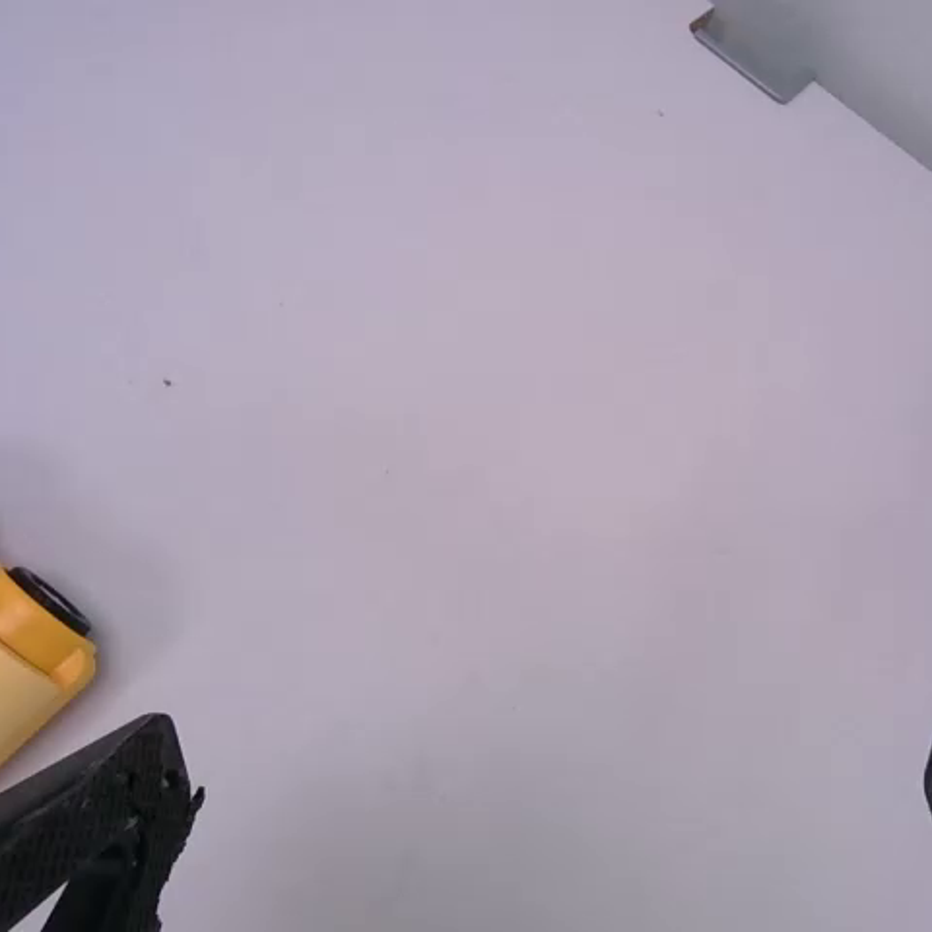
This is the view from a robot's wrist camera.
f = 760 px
In the photo, the yellow block assembly is found to the left of the gripper.
The camera sees the yellow block assembly at a depth of 0.191 metres.
